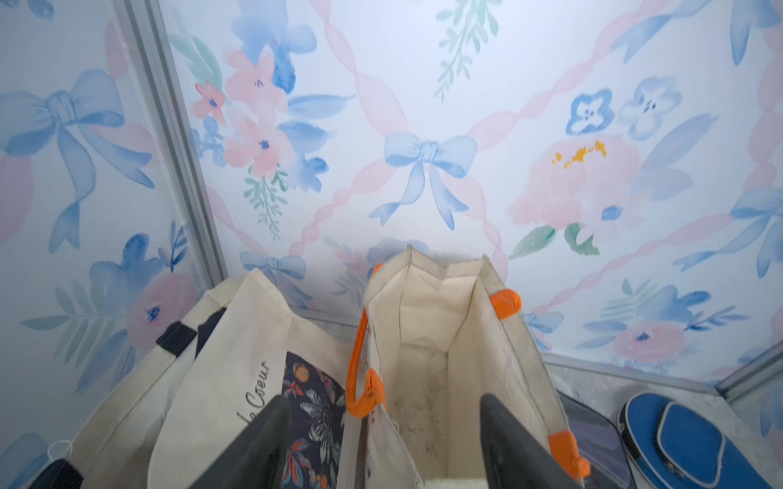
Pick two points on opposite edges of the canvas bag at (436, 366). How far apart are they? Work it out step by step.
Physical span ~ 22.7 cm
Endpoints: (349, 372), (541, 359)
Span in pixels = sqrt((541 - 349)**2 + (372 - 359)**2) = 192 px
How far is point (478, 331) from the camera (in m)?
0.428
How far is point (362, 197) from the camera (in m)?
0.484
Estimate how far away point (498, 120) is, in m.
0.403
